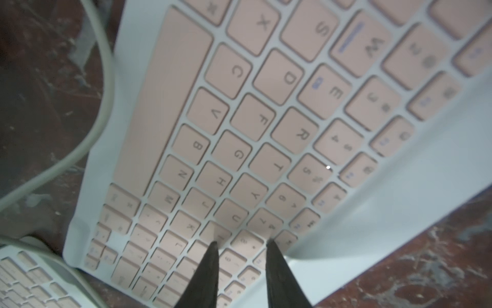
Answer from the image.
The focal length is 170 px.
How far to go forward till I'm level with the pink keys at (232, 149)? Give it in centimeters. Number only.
0.7
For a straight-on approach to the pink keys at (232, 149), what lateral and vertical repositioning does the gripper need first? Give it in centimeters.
left: 0.5, up: 5.4
